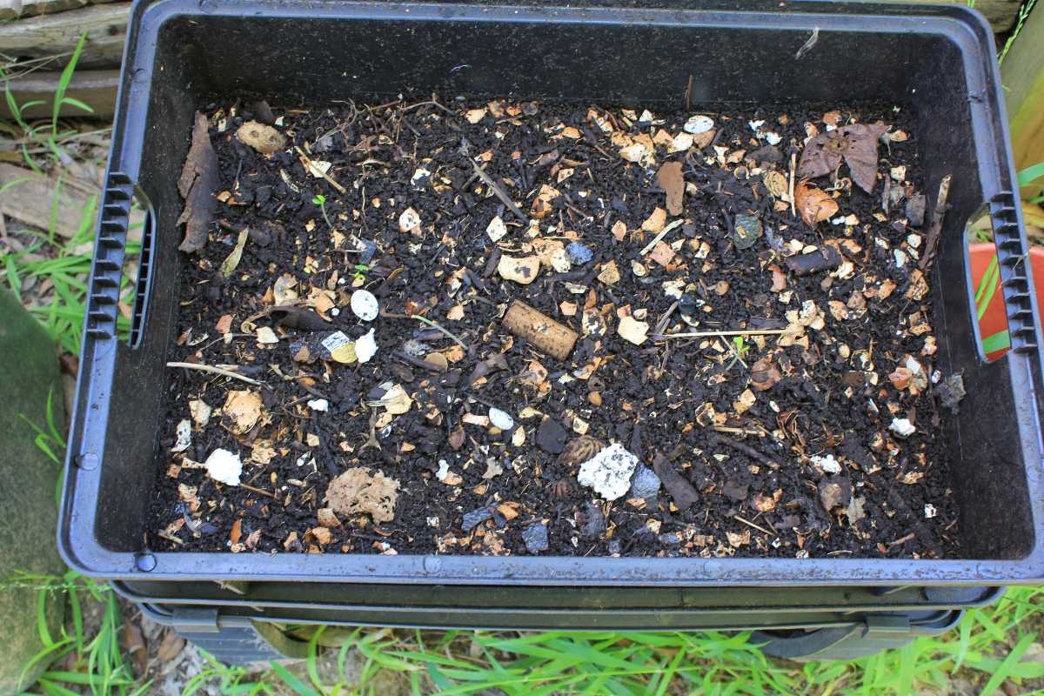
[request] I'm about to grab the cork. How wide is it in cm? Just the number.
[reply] 1.9
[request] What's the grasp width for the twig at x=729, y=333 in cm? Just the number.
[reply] 0.3
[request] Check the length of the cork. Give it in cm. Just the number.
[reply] 4.4
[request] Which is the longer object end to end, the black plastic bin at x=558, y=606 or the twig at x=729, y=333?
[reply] black plastic bin
